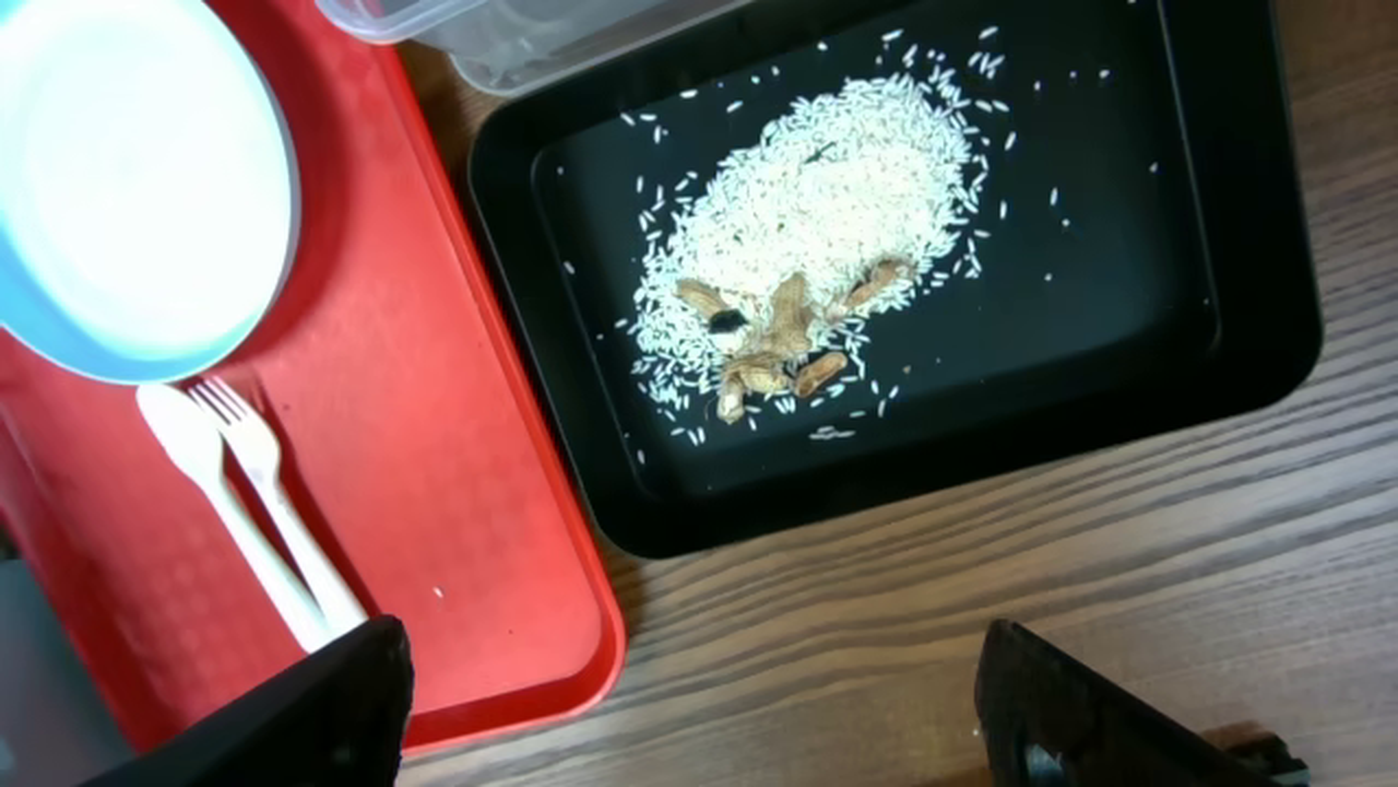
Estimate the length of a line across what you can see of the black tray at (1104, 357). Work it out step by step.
Physical size ≈ 27.4 cm
Opposite edges: (513, 329), (1289, 135)
Size in the image = √((1289 - 513)² + (329 - 135)²) = 800 px
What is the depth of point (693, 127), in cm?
28.5
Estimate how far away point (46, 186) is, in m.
0.328
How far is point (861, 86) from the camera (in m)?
0.272
